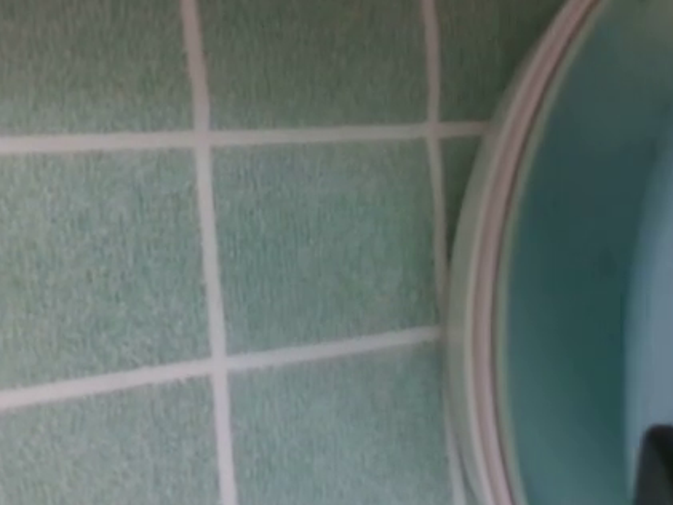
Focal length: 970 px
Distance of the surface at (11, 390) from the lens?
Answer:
0.142 meters
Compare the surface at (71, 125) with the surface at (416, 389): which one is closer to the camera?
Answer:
The surface at (71, 125)
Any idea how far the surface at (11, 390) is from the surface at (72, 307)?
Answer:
0.015 meters
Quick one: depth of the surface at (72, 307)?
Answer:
0.146 meters
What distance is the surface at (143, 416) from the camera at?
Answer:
0.153 meters
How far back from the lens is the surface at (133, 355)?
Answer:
0.152 meters
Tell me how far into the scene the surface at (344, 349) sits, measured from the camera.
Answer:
0.172 meters
